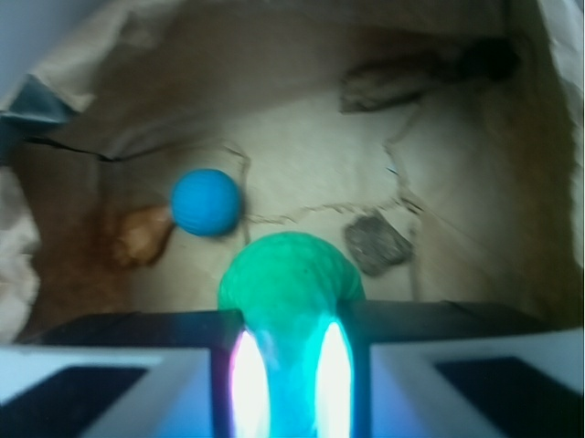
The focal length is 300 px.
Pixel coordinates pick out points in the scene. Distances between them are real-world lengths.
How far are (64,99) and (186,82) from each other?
82mm

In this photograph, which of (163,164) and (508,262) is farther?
(163,164)

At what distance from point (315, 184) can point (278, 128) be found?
0.150 feet

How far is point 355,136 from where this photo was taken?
7.49 inches

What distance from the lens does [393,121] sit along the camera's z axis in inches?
7.27

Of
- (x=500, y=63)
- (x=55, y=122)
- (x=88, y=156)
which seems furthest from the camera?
(x=88, y=156)

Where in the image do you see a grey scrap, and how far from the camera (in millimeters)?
(377, 244), 166 millimeters

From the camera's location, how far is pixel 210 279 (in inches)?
8.02

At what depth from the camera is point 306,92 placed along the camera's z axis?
0.191m

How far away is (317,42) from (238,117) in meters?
0.069

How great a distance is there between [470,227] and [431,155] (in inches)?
1.92

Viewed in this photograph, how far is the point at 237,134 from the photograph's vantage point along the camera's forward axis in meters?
0.204

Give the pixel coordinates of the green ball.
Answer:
(290,278)

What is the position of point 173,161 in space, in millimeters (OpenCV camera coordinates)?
(-74, -44, 211)

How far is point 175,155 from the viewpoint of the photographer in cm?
21.1

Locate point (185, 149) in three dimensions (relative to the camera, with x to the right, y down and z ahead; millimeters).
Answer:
(-65, -52, 210)

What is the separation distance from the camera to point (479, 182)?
0.566 feet

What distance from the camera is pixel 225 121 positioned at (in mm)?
203

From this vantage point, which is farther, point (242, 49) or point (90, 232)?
point (90, 232)
